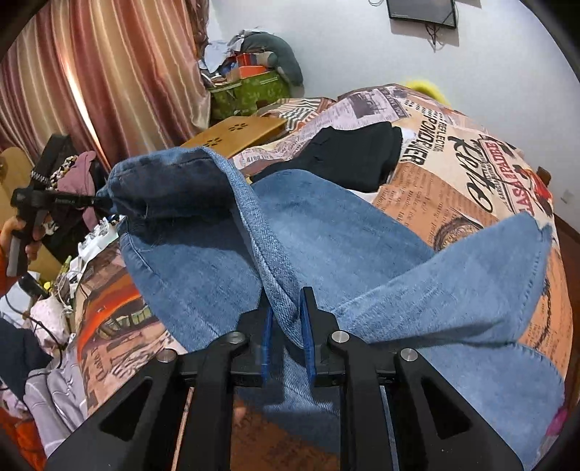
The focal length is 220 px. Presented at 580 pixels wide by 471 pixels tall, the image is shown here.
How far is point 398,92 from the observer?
0.515 meters

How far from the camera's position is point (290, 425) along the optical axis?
9.4cm

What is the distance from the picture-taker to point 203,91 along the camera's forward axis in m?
1.414

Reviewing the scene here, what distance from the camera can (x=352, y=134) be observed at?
17.06 inches

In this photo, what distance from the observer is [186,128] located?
1.459 meters

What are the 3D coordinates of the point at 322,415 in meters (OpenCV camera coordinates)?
(0.021, 0.097, 0.094)

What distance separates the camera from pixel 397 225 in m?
0.201

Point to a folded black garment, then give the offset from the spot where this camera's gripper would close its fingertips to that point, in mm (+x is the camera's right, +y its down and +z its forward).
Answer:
(355, 151), offset (122, -192, 230)

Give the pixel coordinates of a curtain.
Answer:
[91, 72]

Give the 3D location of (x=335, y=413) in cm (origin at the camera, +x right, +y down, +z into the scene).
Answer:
(2.8, 9.5, 9.4)

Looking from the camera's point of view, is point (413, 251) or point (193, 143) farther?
point (193, 143)

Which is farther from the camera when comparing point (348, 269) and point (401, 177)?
point (401, 177)

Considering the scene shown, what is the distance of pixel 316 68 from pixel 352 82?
29.5cm

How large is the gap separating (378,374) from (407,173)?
306 mm

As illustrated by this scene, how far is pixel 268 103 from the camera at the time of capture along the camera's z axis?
1123 millimetres

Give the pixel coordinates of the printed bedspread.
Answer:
(471, 162)

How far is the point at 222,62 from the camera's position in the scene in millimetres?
1336

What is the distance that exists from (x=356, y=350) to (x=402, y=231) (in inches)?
6.29

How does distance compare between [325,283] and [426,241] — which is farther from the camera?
[426,241]

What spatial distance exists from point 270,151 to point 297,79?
1263mm

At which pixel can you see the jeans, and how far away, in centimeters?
(326, 235), 21.0 centimeters
